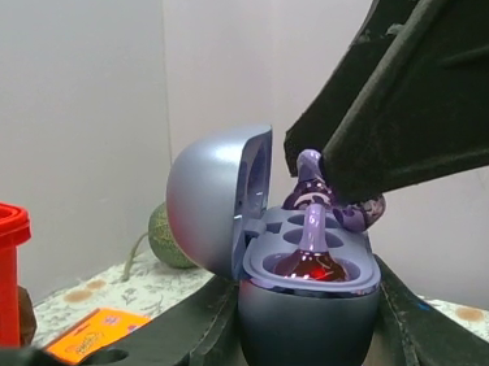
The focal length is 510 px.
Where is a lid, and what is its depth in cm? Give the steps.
Location: (219, 177)
Edges: (209, 271), (223, 132)
Size in pixels = √((223 - 209)² + (271 - 132)²) = 140 px
Real size ≈ 2.6 cm
Distance = focal length × real size / size in pixels = 510 × 2.6 / 140 = 9.5 cm
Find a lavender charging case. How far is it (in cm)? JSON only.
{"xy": [306, 329], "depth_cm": 8.9}
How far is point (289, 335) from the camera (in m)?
0.090
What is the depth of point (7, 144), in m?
0.711
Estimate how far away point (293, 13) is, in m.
0.814
